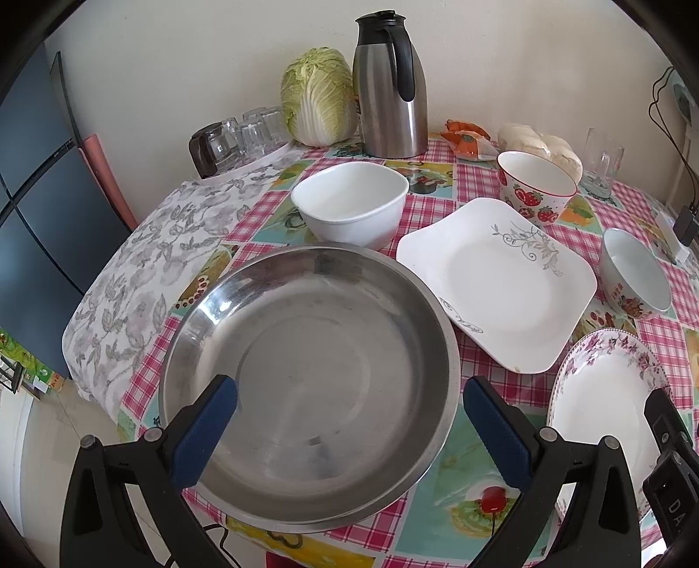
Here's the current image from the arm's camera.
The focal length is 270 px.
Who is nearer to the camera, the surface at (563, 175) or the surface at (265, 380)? I'd say the surface at (265, 380).
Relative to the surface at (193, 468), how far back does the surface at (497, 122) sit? It's 14.8 inches farther away.
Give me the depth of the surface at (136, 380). The camera is 8.6 inches from the surface at (136, 380).
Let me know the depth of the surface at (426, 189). 13.3 inches from the camera.
